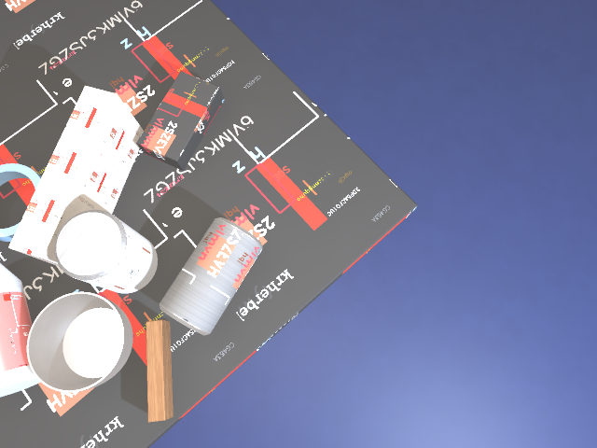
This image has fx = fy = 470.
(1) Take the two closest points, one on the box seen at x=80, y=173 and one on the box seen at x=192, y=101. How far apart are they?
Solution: about 0.4 inches
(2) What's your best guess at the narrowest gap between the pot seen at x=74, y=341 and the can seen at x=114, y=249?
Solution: about 0.3 inches
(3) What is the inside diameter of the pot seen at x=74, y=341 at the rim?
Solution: about 3.9 inches
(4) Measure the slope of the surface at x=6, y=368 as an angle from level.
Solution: about 29°
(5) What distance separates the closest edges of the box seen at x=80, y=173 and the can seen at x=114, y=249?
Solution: about 0.3 inches
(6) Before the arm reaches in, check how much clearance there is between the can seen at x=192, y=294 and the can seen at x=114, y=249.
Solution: about 1.4 inches
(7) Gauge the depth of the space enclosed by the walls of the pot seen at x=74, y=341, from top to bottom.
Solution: about 2.1 inches
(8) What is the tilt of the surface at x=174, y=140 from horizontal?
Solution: about 0°
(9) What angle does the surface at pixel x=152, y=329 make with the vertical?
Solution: about 90°
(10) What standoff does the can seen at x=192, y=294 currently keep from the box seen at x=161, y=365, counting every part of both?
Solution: about 0.4 inches
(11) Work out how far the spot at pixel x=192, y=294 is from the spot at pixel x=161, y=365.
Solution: about 3.5 inches
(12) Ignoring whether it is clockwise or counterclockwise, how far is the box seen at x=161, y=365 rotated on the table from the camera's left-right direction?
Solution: about 84°
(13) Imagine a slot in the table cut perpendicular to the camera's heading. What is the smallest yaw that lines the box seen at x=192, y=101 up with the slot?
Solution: about 65°
